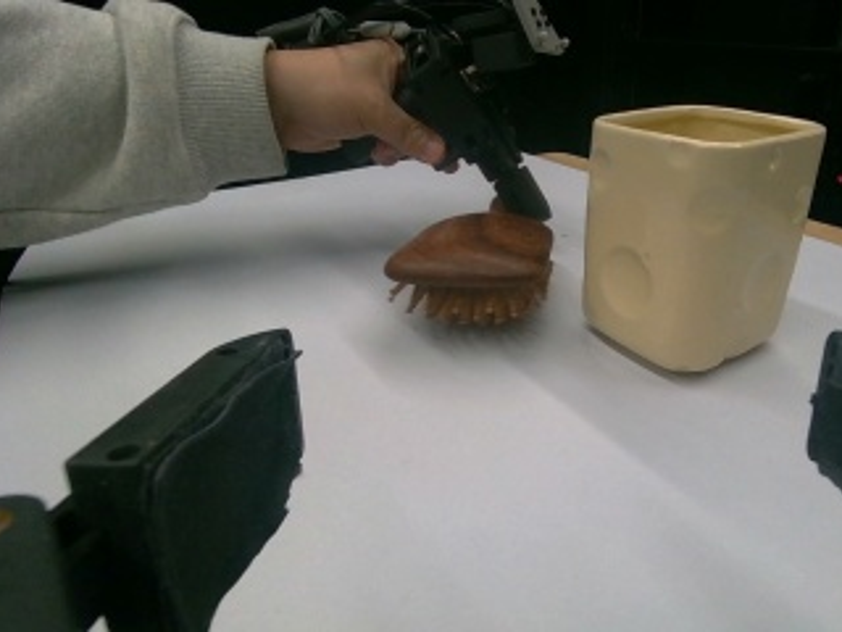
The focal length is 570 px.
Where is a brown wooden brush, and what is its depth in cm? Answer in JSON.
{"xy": [472, 264], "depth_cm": 28.2}
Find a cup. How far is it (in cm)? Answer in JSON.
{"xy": [703, 169], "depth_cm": 22.0}
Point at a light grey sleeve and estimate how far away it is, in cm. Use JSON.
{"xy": [109, 106], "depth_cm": 31.9}
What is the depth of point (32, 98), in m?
0.30
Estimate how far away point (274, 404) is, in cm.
8.2
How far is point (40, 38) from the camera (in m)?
0.30
